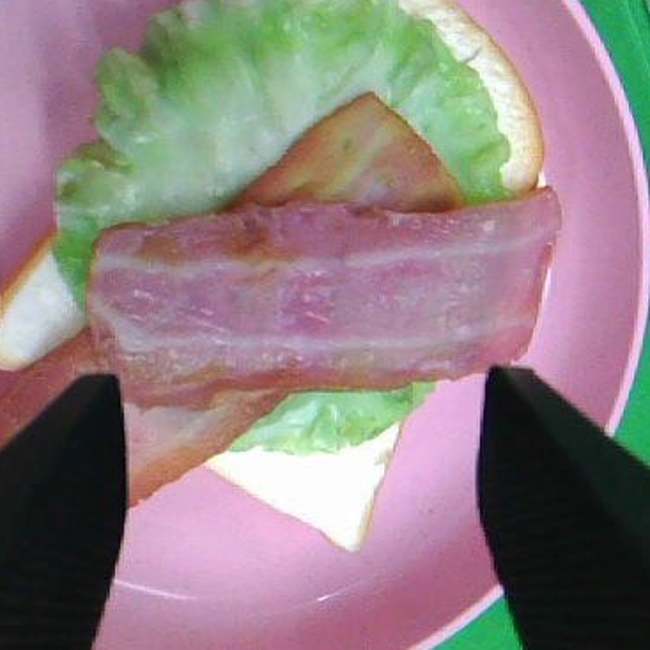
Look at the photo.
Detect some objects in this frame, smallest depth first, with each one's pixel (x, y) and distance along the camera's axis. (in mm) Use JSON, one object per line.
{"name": "bacon slice", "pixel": [186, 312], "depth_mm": 195}
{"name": "bacon slice", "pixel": [362, 153], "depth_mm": 208}
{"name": "green lettuce leaf", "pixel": [328, 420], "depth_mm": 215}

